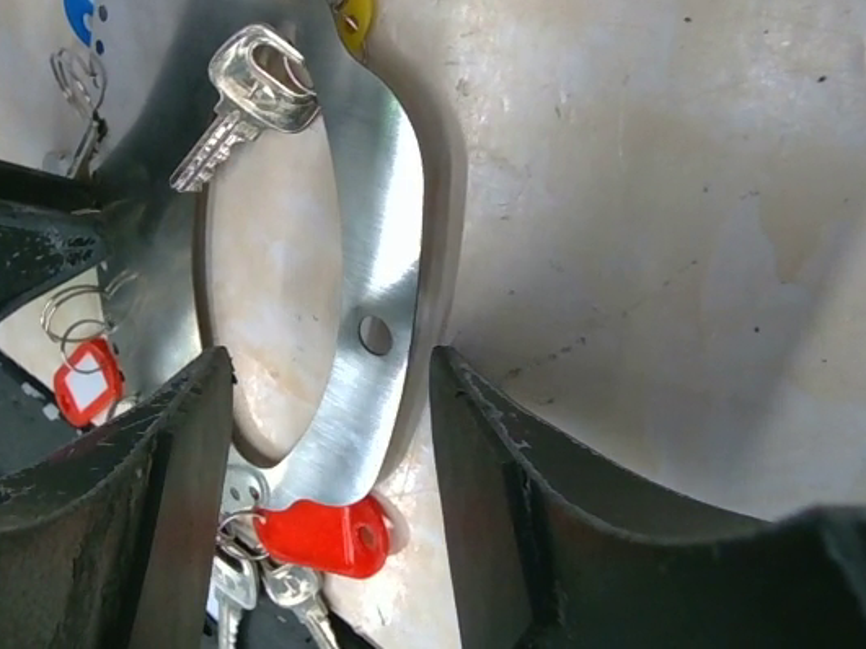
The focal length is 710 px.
**Question:** To slide the red tag at pixel (88,380) toward the silver key at pixel (266,103), which way should I push it, right or left, from the camera's view?
**Answer:** right

**Question:** If the arm slides the yellow-tagged key at pixel (357,5) to the left in the image, does that move it toward or away from the red tag at pixel (88,380)?
**Answer:** toward

